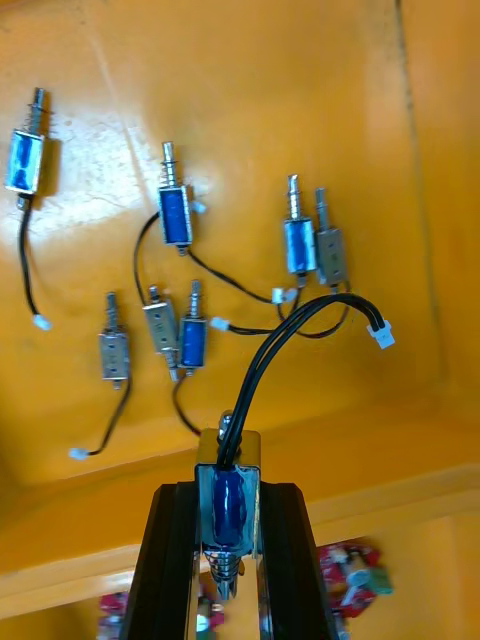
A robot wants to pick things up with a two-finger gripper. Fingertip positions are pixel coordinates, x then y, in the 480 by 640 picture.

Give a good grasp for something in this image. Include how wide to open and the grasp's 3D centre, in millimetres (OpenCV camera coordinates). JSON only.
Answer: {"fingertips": [[125, 303], [228, 352]], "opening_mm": 68, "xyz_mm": [-32, 11, 237]}

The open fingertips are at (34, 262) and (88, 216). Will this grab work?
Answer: No

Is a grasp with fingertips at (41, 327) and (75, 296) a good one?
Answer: Yes

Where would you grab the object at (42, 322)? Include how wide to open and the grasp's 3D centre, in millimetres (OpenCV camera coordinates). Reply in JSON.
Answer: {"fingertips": [[23, 310], [56, 280]], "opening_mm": 27, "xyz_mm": [-110, -9, 225]}

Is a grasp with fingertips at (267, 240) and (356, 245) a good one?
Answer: Yes

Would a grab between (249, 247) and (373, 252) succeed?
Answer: Yes

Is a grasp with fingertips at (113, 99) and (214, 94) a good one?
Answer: No

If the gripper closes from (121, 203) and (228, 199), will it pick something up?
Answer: Yes

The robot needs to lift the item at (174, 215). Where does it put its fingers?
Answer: [[141, 204], [209, 198]]

